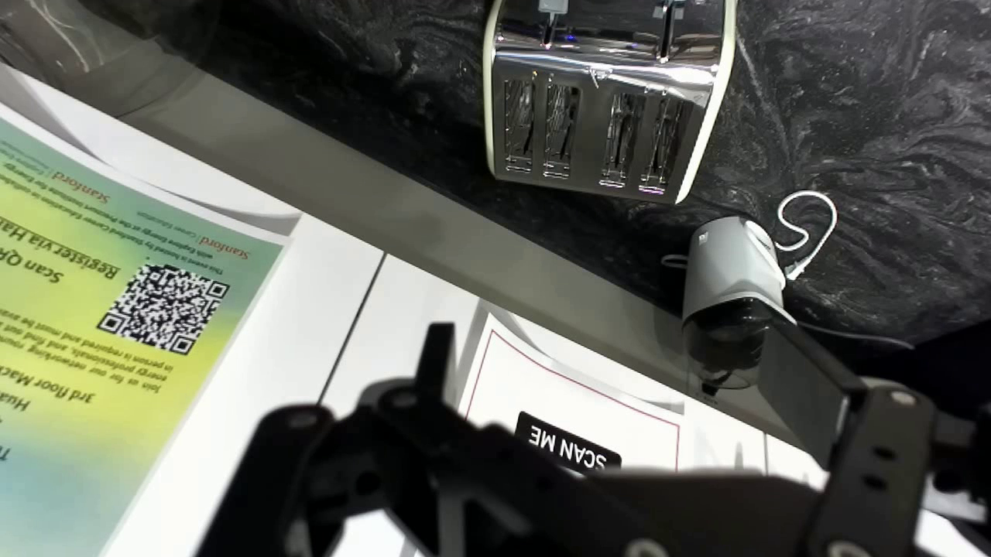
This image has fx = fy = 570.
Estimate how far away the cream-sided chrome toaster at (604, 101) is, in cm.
65.0
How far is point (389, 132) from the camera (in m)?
0.910
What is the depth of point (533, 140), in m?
0.736
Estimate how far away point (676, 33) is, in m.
0.611
